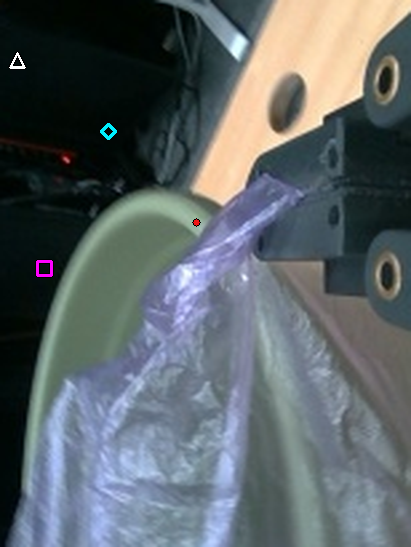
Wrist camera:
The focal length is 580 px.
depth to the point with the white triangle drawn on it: 169.9 centimeters
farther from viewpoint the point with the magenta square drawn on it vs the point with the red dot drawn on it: The point with the magenta square drawn on it
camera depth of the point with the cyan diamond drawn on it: 212.8 centimeters
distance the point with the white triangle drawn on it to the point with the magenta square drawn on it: 60.7 centimeters
